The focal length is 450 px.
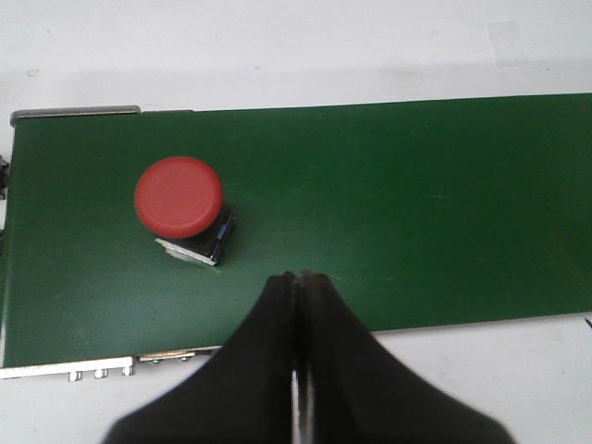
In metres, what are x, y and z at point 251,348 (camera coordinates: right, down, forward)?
(-0.008, 0.024, 0.077)

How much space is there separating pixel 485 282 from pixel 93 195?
24.2 centimetres

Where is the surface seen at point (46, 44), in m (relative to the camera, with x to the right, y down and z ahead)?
(-0.208, -0.132, 0.383)

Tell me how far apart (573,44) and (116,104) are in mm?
414

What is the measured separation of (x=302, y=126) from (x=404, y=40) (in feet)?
0.58

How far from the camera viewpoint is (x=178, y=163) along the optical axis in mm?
208

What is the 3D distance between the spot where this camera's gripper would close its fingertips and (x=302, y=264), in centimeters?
15.7

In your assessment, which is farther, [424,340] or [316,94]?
[316,94]

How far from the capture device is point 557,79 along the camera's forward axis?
416 millimetres

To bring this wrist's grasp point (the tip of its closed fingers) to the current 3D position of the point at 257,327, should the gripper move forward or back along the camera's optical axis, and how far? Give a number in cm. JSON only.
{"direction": "back", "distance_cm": 3.2}

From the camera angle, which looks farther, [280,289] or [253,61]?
[253,61]

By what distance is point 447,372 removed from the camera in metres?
0.33

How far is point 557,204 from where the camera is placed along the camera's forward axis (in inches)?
11.72

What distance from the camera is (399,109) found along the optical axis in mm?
310

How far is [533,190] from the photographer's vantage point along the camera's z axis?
30.0 cm

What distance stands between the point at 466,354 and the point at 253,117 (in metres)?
0.23

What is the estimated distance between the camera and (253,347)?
77mm

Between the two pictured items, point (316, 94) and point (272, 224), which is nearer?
point (272, 224)

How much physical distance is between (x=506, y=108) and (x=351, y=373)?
29.7 cm

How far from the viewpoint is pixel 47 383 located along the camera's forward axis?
1.011 feet

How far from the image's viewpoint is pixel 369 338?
0.08 metres

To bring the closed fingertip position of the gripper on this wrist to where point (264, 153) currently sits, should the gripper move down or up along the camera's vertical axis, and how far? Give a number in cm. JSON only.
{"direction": "up", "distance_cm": 6.5}

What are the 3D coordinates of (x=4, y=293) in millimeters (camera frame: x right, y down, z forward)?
(-162, 50, 256)

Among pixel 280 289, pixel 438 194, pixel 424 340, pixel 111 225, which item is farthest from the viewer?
pixel 424 340

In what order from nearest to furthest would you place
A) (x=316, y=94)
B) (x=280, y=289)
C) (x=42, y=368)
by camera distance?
(x=280, y=289)
(x=42, y=368)
(x=316, y=94)

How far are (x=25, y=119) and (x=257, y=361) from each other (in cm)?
28.0

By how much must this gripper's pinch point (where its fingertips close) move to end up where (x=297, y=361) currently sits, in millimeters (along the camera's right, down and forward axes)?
(1, 4, -9)
